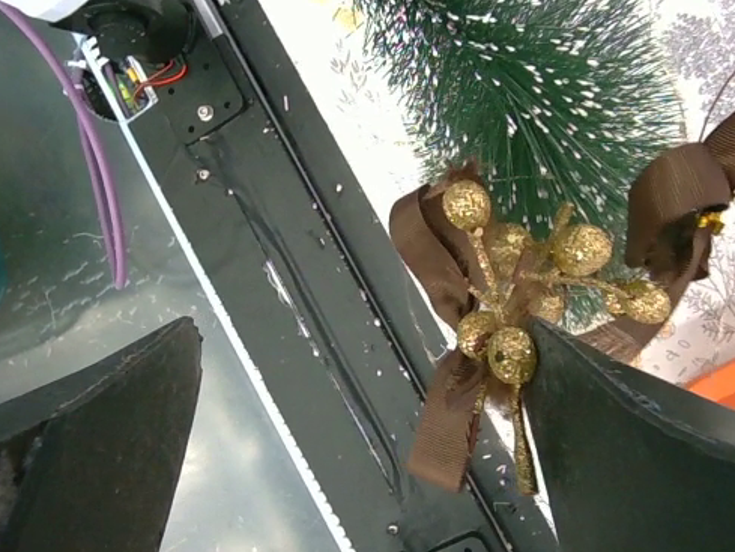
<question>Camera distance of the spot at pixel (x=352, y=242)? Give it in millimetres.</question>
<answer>512</answer>
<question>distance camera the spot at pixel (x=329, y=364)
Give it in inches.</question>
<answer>20</answer>
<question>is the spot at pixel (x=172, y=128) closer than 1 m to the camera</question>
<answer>yes</answer>
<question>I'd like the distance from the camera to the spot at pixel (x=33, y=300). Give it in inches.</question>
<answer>22</answer>
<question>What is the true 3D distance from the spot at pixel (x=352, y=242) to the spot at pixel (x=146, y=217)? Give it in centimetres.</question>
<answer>20</answer>
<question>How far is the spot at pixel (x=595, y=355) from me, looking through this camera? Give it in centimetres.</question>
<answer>11</answer>
